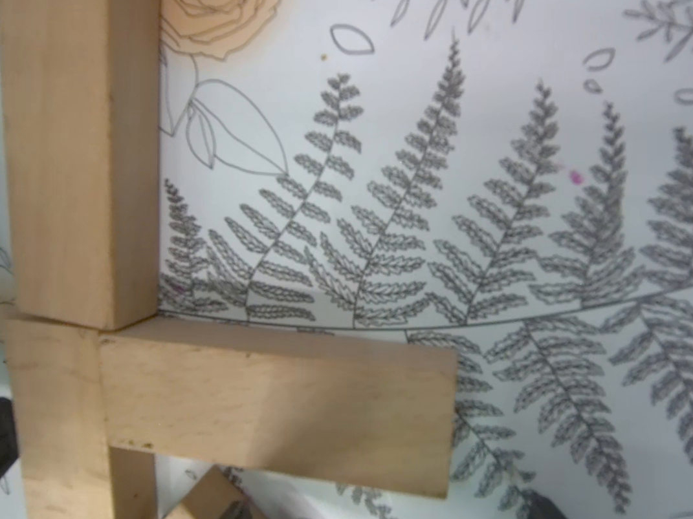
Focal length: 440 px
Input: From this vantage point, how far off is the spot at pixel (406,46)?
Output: 8.6 centimetres
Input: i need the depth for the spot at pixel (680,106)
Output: 7.5 centimetres
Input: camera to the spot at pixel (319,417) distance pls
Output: 8.6 centimetres
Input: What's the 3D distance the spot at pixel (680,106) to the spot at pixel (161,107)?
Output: 10.5 centimetres
